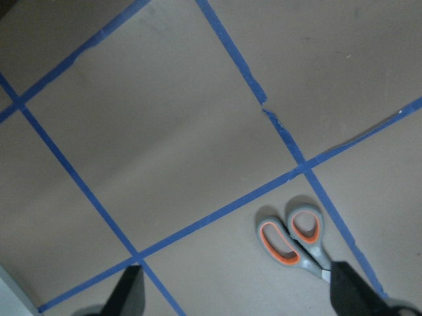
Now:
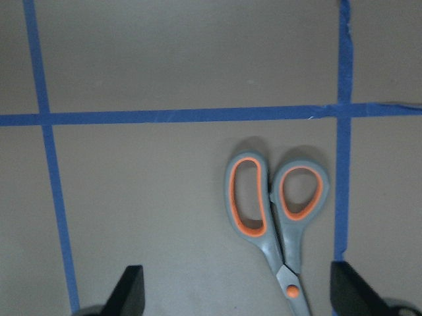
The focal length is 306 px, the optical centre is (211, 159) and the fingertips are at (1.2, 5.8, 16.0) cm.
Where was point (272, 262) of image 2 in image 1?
[314, 271]
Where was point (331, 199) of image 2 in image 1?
[328, 218]
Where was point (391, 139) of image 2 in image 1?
[342, 168]
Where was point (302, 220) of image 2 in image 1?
[317, 239]
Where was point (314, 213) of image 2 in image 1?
[321, 232]
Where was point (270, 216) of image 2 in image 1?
[297, 247]
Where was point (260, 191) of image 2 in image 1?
[282, 236]
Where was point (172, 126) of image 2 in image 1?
[211, 225]
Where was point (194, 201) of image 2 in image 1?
[249, 260]
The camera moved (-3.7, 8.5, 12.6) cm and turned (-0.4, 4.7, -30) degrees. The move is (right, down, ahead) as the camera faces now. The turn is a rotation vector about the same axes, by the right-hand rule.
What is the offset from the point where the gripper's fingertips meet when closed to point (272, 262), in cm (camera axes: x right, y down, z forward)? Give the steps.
Match in image 1: (314, 271)
Lens distortion: small
Corrected for the turn = (314, 271) rotated by (0.4, -4.7, 30) degrees = (220, 296)
Disparity in x = 220 - 272 = -52 px
Pixels from centre = 220 - 211 = 9 px
Depth = (focal length × move right - pixels from centre × move ahead) / disparity = (306 × (-3.7) - 9 × 12.6) / (-52) = (-1132.2 - 113.4) / (-52) = -1245.6 / (-52) = 24.0 cm
Right of the camera = (x - centre x) × depth / focal length = (272 - 211) × 24.0 / 306 = 4.8 cm
Down from the camera = (y - centre y) × depth / focal length = (262 - 159) × 24.0 / 306 = 8.1 cm
Offset = (right, down, depth) - fingertips = (4.8, 8.1, 24.0) - (1.2, 5.8, 16.0) = (3.6, 2.3, 8.0) cm
Between the fingers? no
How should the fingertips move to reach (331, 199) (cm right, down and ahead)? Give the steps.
Match in image 1: (328, 218)
Lens distortion: small
Corrected for the turn = (328, 218) rotated by (0.4, -4.7, 30) degrees = (258, 258)
Disparity in x = 258 - 331 = -73 px
Pixels from centre = 258 - 211 = 47 px
Depth = (focal length × move right - pixels from centre × move ahead) / disparity = (306 × (-3.7) - 47 × 12.6) / (-73) = (-1132.2 - 592.2) / (-73) = -1724.4 / (-73) = 23.6 cm
Right of the camera = (x - centre x) × depth / focal length = (331 - 211) × 23.6 / 306 = 9.3 cm
Down from the camera = (y - centre y) × depth / focal length = (199 - 159) × 23.6 / 306 = 3.1 cm
Offset = (right, down, depth) - fingertips = (9.3, 3.1, 23.6) - (1.2, 5.8, 16.0) = (8.1, -2.7, 7.6) cm
Between the fingers? no
